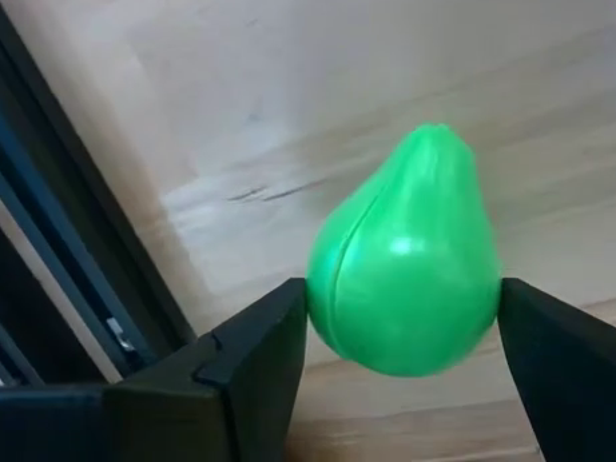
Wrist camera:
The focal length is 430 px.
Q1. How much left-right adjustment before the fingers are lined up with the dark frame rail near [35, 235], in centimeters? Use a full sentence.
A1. To line the gripper up with the dark frame rail near [35, 235], it needs to move 11.8 cm left.

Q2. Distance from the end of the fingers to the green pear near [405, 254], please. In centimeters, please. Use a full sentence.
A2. From the end effector fingertips to the green pear near [405, 254] it is 2.1 cm.

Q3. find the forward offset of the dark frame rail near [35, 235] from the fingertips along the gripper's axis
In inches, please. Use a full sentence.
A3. The fingertips would draw level with the dark frame rail near [35, 235] after a forward move of 1.2 in.

